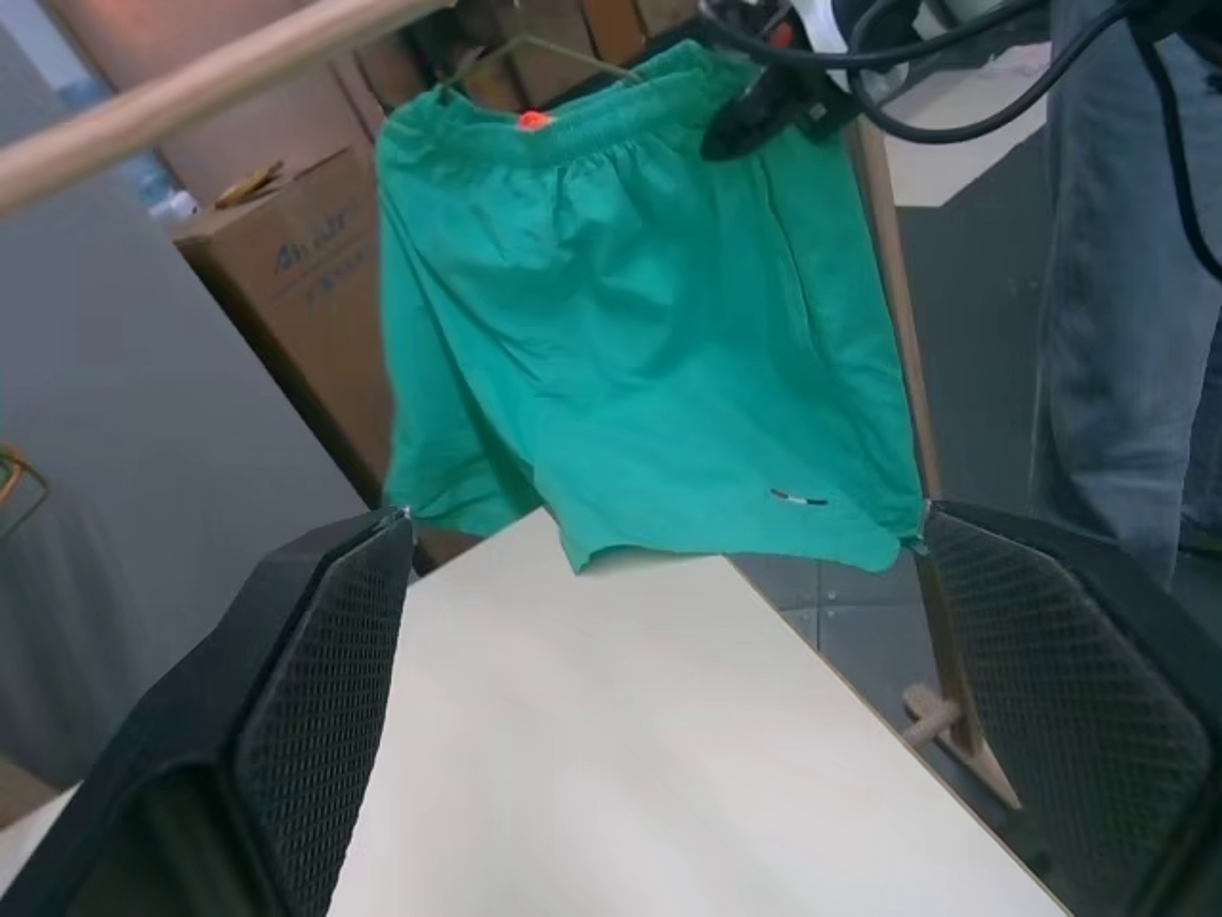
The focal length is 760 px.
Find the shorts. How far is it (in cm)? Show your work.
Location: (631, 325)
Opposite edges: (383, 322), (885, 302)
Size in pixels = √((885 − 383)² + (322 − 302)²) = 502 px
Actual size ≈ 32.7 cm
Distance from the camera = focal length × actual size ÷ size in pixels = 760 × 32.7 ÷ 502 = 49.5 cm
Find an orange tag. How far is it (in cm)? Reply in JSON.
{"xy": [529, 119], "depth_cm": 47.5}
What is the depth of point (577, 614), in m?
0.425
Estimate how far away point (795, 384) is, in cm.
49.1
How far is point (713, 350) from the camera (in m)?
0.517
